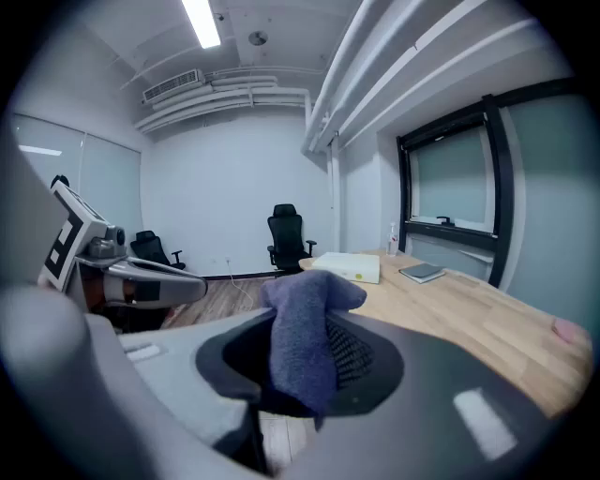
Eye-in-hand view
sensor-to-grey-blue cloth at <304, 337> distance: 7 centimeters.
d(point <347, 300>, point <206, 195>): 250 centimeters.
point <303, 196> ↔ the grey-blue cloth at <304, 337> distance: 223 centimeters.
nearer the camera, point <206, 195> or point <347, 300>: Point <347, 300>.
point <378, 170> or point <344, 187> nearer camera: Point <378, 170>.
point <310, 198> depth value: 220 centimeters.
